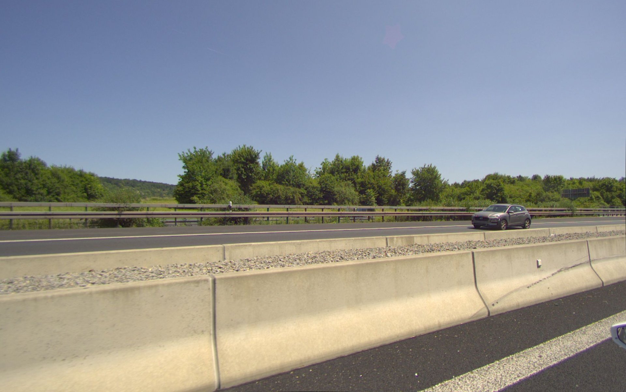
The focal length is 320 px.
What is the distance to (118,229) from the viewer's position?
13.7m

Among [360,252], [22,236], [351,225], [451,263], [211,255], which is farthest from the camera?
[351,225]

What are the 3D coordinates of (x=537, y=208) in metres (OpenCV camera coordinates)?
(26.11, 1.11, 37.67)

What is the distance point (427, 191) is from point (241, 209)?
44.7m

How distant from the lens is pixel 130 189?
665 inches

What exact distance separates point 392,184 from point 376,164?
4.28 m

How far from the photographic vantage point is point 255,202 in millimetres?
19568

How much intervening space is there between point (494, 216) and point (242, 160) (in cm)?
4007

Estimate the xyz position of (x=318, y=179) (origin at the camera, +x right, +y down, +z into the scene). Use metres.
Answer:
(0.51, -2.63, 47.05)

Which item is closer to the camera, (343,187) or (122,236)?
(122,236)

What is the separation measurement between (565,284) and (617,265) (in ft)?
8.15

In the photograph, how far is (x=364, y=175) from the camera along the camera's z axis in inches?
2029

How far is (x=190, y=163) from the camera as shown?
39938 millimetres

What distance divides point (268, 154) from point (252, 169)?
11308 millimetres

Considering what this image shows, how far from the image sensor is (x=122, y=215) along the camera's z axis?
624 inches

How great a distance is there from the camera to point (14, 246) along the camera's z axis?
9.07m

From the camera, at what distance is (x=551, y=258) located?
553 centimetres

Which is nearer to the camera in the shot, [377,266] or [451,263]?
[377,266]

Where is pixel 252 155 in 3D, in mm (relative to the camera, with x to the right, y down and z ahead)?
(-10118, -6723, 52036)

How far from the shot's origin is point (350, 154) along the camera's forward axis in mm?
53682

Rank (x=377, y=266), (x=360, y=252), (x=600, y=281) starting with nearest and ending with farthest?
(x=377, y=266) → (x=360, y=252) → (x=600, y=281)

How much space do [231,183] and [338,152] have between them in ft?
63.0

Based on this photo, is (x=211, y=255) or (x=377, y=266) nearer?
(x=377, y=266)
